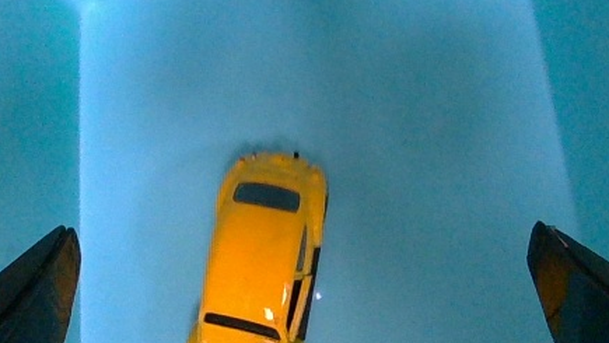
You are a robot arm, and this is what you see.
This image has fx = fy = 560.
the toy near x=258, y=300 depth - 19.7 cm
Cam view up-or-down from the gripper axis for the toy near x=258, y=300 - Down
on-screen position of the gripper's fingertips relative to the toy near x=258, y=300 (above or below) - Above
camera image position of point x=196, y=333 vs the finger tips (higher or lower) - Lower
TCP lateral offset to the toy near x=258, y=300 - 0.4 cm to the left
